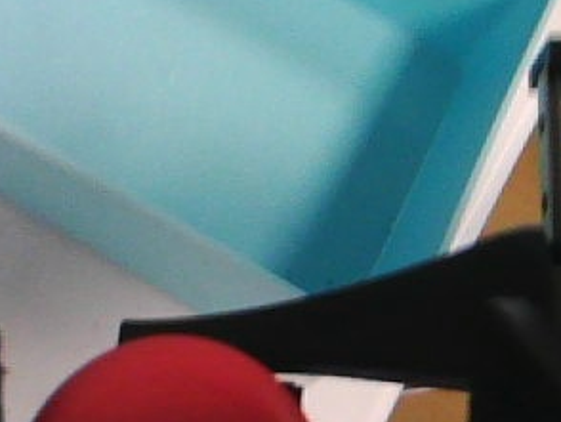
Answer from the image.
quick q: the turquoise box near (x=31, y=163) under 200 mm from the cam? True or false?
False.

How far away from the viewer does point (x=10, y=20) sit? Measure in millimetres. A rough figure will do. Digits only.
489

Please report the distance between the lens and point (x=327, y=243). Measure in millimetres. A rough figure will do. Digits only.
488

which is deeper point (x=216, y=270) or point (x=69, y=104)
point (x=69, y=104)

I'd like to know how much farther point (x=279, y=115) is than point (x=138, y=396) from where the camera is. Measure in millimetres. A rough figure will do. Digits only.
398

